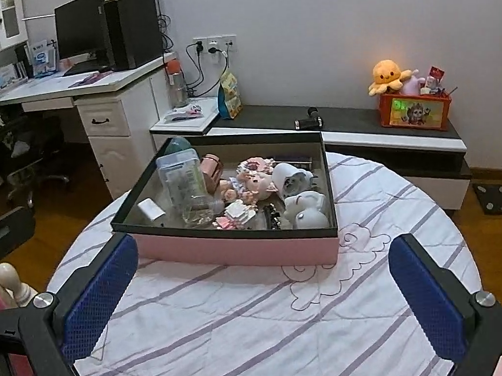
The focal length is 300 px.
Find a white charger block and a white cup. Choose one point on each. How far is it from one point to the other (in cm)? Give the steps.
White charger block: at (151, 208), depth ≈ 38.5 cm
White cup: at (292, 180), depth ≈ 42.9 cm
Gap across the image ≈ 19.6 cm
Depth gap = 42.9 - 38.5 = 4.4 cm
Total distance = √(gap across the image² + depth gap²) = √(19.6² + 4.4²) = 20.1 cm
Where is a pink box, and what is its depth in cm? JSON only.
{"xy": [238, 249], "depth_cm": 32.9}
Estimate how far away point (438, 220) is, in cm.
36.2
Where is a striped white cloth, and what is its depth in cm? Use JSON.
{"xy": [267, 329], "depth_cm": 26.6}
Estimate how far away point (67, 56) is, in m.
1.572
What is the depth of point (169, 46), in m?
1.575
